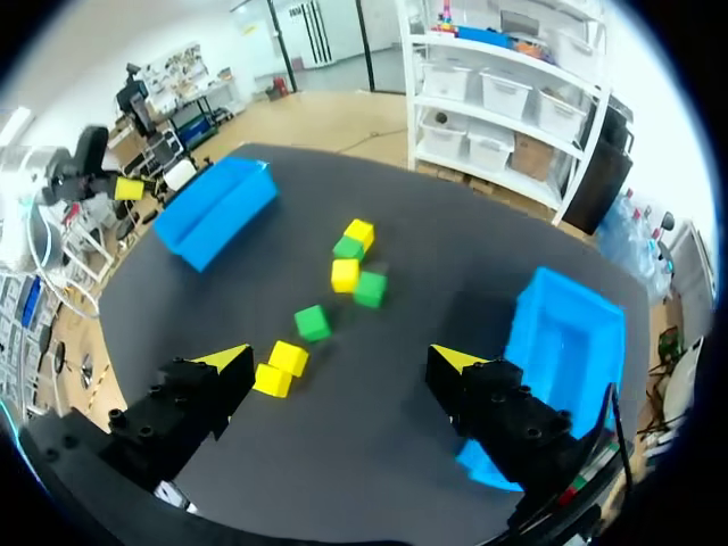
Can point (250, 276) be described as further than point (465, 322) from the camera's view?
Yes

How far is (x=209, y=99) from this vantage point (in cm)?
327.5

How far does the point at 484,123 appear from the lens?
1174 mm

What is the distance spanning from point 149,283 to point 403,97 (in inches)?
127.31

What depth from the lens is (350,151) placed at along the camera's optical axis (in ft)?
5.95

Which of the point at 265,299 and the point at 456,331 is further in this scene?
the point at 265,299

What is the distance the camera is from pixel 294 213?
41.1 cm

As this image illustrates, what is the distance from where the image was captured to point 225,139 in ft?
8.97

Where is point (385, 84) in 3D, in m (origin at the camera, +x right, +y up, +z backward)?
(0.504, 2.523, -2.642)

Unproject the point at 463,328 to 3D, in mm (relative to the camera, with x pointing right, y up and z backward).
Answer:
(135, -74, -255)

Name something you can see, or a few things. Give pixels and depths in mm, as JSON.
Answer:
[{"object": "green cube", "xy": [311, 324], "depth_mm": 257}]

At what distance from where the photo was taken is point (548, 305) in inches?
8.88

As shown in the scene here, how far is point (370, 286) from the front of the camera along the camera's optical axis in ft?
0.90

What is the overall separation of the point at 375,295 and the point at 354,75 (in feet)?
12.40

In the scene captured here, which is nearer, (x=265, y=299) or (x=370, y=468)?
(x=370, y=468)

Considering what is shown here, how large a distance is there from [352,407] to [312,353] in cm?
8.0

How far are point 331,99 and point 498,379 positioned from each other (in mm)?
3628

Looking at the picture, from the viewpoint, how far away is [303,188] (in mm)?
448
